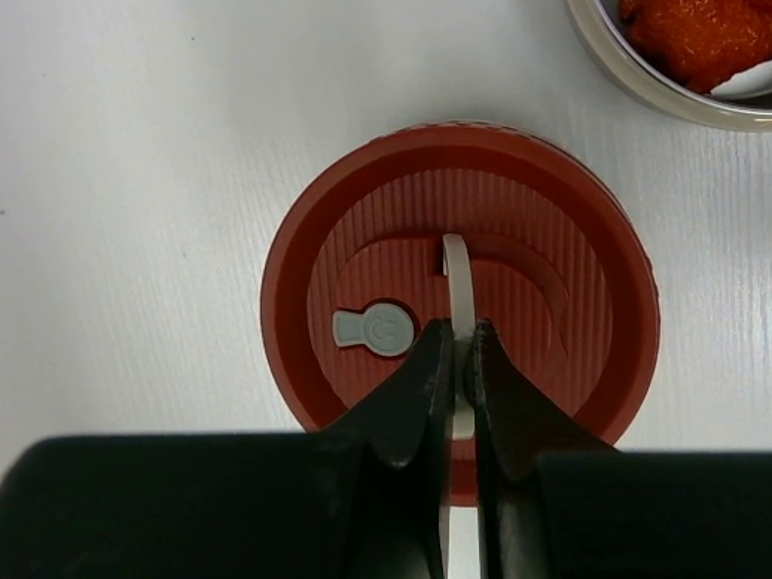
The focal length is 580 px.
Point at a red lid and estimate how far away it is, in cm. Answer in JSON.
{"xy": [563, 283], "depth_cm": 15.9}
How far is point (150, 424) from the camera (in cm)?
26.5
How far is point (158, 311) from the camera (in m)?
0.250
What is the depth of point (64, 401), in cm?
27.0
